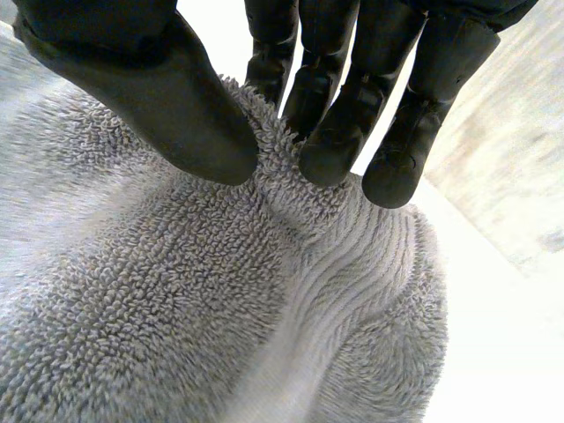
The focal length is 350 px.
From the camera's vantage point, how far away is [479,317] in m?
0.366

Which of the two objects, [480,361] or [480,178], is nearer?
[480,361]

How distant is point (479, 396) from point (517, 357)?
103 millimetres

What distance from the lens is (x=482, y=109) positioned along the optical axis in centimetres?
50.1

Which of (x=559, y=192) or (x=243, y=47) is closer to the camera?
(x=559, y=192)

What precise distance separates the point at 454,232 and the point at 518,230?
86 millimetres

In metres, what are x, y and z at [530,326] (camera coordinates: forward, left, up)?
(0.405, -0.296, -0.139)

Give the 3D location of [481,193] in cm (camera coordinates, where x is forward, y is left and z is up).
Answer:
(51.2, -30.1, 2.3)

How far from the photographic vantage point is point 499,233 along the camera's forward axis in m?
0.499

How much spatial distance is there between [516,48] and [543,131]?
11.9 centimetres

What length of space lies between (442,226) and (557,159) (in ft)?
0.532

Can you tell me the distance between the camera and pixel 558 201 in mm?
446

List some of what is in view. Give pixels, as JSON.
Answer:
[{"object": "towel", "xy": [221, 308]}]

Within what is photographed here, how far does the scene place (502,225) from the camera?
49.5 cm

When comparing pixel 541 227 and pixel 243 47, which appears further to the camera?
pixel 243 47

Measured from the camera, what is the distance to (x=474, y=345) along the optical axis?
0.326 metres

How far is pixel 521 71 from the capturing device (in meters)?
0.463

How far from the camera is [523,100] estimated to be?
46.4cm
